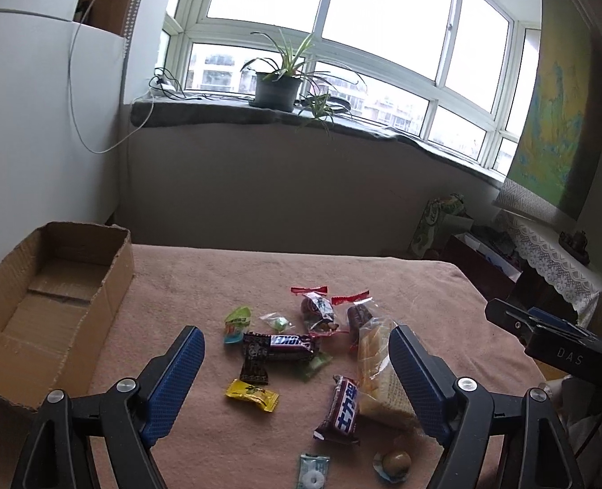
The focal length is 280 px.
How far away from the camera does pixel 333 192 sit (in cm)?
89.4

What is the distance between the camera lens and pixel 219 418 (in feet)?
0.650

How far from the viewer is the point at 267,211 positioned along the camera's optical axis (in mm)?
872

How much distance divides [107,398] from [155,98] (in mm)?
871

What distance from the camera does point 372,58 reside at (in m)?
1.334

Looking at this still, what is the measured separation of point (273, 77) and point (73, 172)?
0.595 meters

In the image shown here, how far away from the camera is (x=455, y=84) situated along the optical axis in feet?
4.903

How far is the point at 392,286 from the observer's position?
438 millimetres

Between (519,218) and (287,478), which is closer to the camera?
(287,478)

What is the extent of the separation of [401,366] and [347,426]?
150 mm

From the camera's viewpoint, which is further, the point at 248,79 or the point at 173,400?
the point at 248,79

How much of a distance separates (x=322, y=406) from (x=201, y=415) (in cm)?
11.6

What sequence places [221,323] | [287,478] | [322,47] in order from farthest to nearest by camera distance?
[322,47] > [221,323] > [287,478]

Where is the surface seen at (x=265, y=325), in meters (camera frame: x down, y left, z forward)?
(0.096, 0.042, 0.314)

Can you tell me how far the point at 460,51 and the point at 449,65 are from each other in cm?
19.4

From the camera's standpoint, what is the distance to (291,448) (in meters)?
0.188

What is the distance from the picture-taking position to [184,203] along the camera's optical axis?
0.790 metres

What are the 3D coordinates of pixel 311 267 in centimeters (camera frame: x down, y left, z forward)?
(3.7, -1.7, 43.7)

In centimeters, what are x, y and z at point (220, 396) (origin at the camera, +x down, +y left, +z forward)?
(14.1, 7.5, 21.9)

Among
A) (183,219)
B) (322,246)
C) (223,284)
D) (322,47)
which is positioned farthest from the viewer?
(322,47)

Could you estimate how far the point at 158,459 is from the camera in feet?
0.483

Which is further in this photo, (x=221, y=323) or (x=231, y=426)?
(x=221, y=323)

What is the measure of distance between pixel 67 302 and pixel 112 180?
1.803 ft
